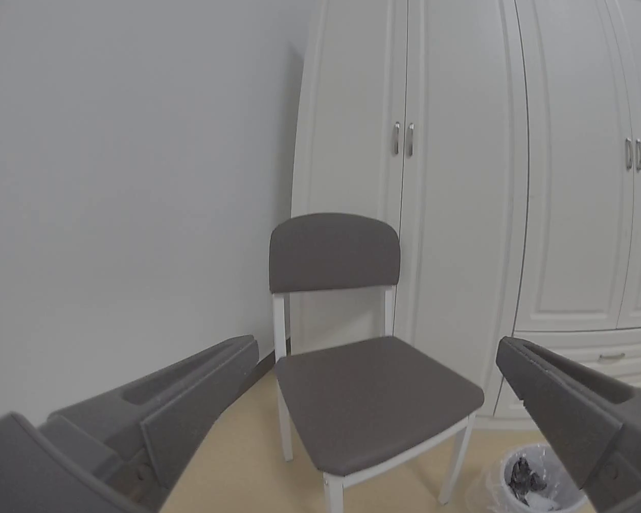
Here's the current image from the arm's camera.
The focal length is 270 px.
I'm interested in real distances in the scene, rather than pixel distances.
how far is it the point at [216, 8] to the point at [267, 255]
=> roughly 100 centimetres
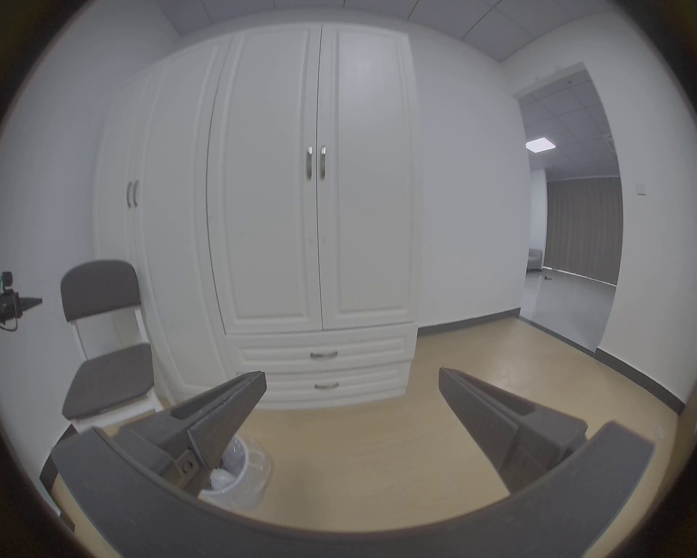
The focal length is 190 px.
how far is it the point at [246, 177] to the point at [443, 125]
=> roughly 142 centimetres
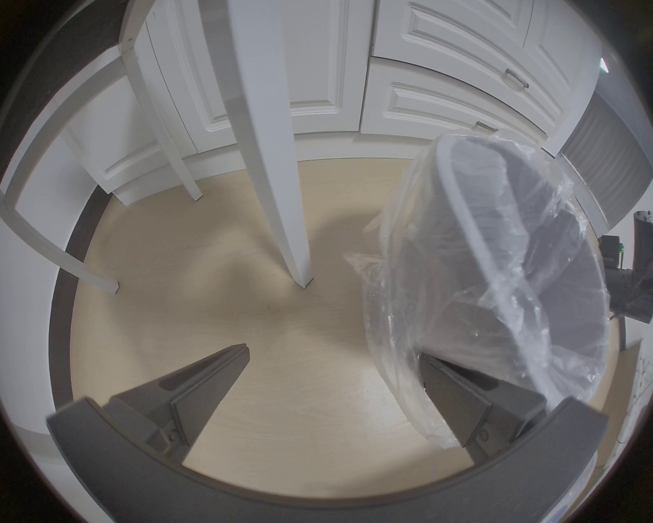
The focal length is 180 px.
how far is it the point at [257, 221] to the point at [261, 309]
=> roughly 18 centimetres
